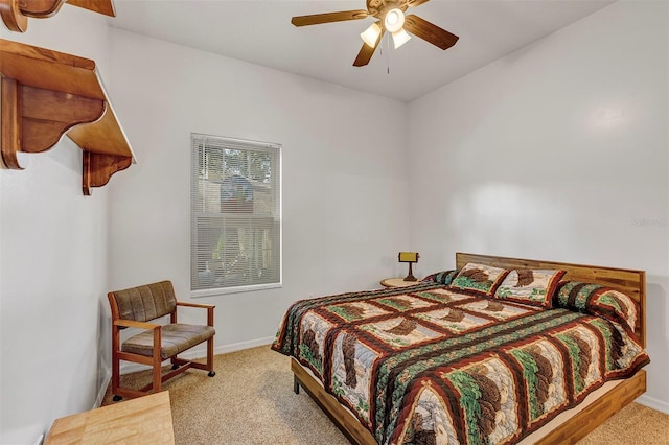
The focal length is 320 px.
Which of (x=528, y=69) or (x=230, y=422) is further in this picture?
(x=528, y=69)

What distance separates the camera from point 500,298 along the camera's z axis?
9.23ft

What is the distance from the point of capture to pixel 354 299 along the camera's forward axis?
2754mm

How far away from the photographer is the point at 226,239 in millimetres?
3438

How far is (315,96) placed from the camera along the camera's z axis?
3967 millimetres

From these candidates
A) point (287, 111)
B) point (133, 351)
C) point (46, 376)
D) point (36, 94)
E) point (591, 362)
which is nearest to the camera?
point (36, 94)

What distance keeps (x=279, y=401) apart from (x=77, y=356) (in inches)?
53.4

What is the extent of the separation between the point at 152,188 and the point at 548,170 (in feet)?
12.5

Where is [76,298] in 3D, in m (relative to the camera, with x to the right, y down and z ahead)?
(-1.47, 0.43, 1.83)

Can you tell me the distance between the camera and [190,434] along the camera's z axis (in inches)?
81.3

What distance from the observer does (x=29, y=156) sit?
1184 millimetres

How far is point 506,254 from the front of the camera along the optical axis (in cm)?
345

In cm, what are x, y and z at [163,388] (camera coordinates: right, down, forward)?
(-140, 135, 262)

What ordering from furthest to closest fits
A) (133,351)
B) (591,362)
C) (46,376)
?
(133,351) → (591,362) → (46,376)

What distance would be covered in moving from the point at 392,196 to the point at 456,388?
3403 millimetres

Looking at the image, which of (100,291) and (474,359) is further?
(100,291)

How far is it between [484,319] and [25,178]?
2.56 metres

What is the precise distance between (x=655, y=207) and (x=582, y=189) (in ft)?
1.68

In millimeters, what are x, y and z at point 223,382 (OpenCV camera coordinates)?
(-942, 1358, 2709)

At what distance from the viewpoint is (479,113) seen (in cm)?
374

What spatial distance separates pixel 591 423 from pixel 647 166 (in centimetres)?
194

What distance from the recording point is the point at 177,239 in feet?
10.4

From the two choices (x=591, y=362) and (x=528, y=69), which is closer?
(x=591, y=362)
